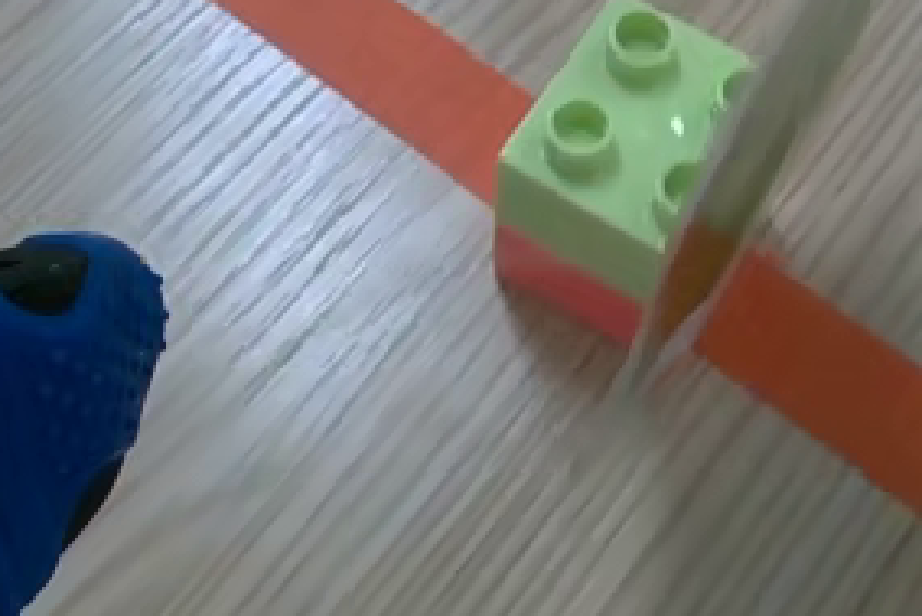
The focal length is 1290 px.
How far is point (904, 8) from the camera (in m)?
0.225
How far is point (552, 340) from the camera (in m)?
0.200
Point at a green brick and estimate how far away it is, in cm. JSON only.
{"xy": [604, 161], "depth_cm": 16.4}
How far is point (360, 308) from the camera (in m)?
0.201
